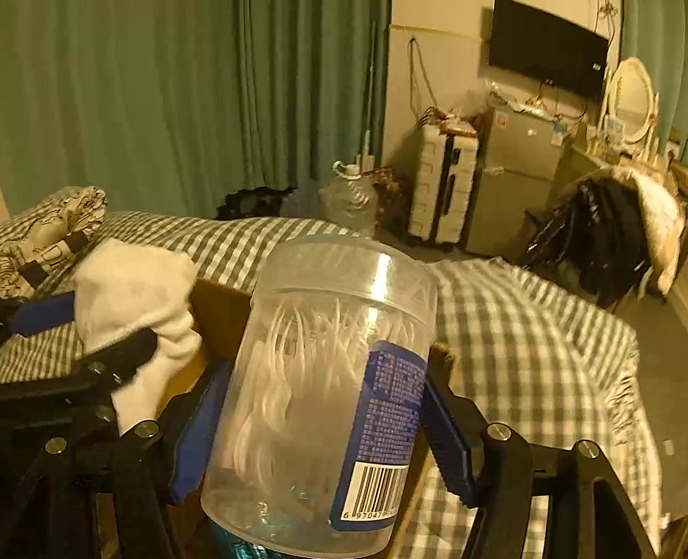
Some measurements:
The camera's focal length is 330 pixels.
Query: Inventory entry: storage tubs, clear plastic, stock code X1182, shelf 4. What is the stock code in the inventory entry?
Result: The stock code is X1182.
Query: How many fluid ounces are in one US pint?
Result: 16 US fluid ounces
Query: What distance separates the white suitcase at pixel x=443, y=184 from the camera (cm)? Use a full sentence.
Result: The range from the camera to the white suitcase at pixel x=443, y=184 is 150.0 centimeters.
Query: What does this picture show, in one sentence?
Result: A gripper holds a clear plastic tub of thin white plastic picks over a bed with a checked cover.
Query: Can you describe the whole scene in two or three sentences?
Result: A clear tub with a blue label is held between dark gripper jaws above a checked bed, with a white cloth item held to the left. Behind the bed are green curtains, a pale suitcase, a small fridge and a wall-mounted screen. An oval mirror and a chair draped with dark and pale clothing are on the right.
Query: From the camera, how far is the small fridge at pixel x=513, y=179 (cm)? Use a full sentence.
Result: The scene depth at the small fridge at pixel x=513, y=179 is 142.4 centimeters.
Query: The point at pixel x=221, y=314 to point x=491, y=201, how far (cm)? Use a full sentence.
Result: Measured in 3D, the distance from the point at pixel x=221, y=314 to point x=491, y=201 is 156.7 centimeters.
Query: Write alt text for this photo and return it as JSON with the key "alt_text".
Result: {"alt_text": "A clear plastic tub with a blue label held by a gripper above a checked bed in a room with green curtains"}
